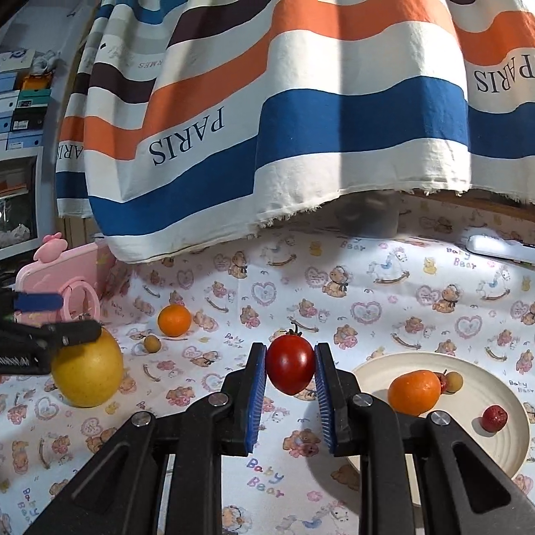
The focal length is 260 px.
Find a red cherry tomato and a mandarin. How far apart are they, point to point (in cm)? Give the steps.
Red cherry tomato: at (290, 364), depth ~ 11.3 cm
Mandarin: at (414, 393), depth ~ 18.3 cm
Difference in the image plane ~ 11.7 cm
Depth difference = 18.3 - 11.3 = 7.0 cm
Total distance = sqrt(difference in the image plane**2 + depth difference**2) = sqrt(11.7**2 + 7.0**2) = 13.6 cm
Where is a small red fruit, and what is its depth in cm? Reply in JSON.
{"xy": [494, 417], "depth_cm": 15.4}
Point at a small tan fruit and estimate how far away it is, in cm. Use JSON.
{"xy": [454, 381], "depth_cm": 21.7}
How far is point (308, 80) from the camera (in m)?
0.18
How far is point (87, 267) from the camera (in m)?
0.34
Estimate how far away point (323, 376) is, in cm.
9.5
